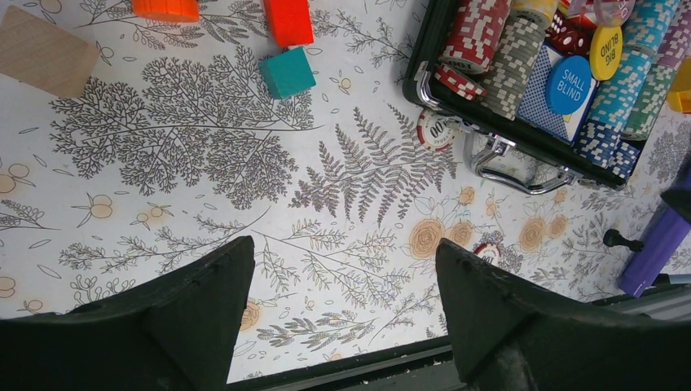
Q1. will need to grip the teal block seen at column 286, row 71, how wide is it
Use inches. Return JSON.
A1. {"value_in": 1.1}

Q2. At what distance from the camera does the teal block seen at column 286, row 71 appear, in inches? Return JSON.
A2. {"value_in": 8.4}

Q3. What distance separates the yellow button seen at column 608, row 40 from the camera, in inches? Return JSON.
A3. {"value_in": 12.0}

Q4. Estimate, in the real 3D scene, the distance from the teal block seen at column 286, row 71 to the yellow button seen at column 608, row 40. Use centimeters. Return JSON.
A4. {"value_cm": 28.9}

